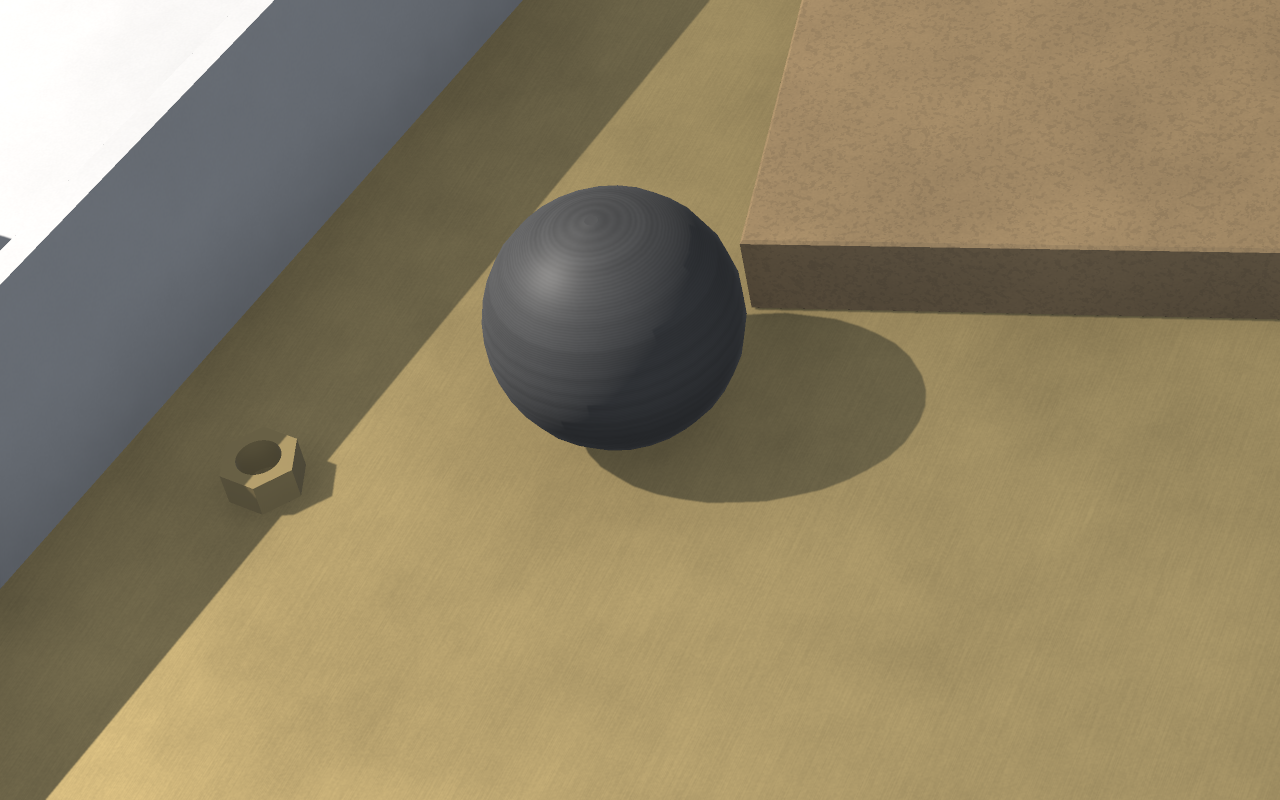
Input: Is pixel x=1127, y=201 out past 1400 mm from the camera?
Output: No
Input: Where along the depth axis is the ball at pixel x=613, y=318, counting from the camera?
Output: 729 mm
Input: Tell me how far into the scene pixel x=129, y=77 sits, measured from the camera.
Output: 917 mm
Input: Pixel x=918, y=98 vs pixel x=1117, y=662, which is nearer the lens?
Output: Pixel x=1117, y=662
